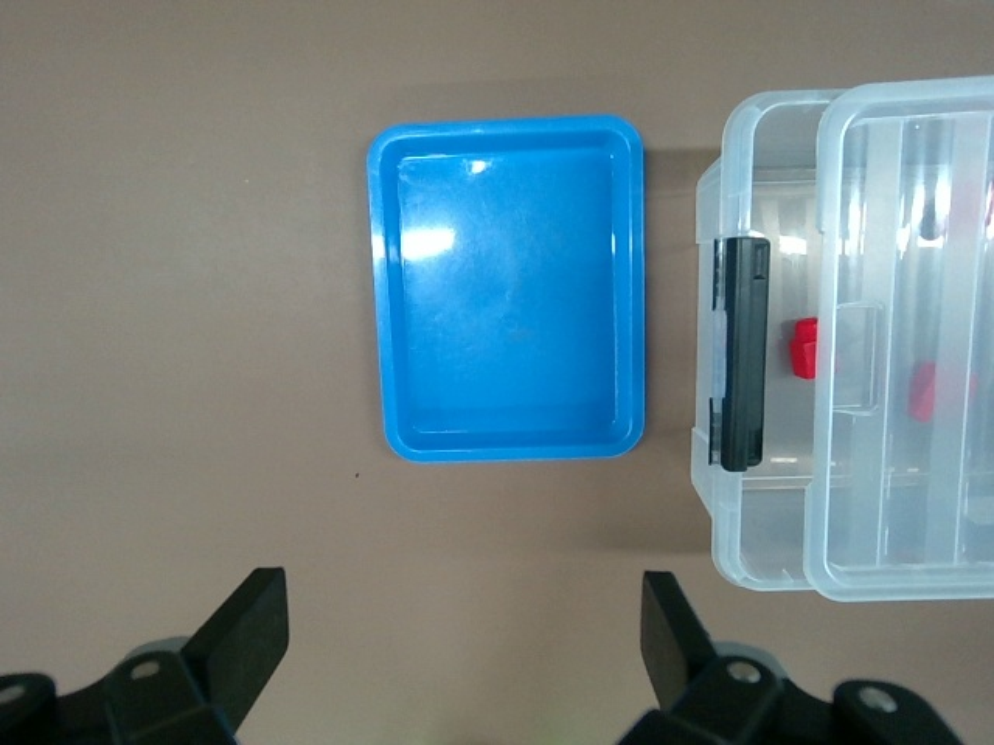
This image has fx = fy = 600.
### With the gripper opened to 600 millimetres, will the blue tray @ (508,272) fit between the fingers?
Yep.

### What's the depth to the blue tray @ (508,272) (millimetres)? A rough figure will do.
About 618 millimetres.

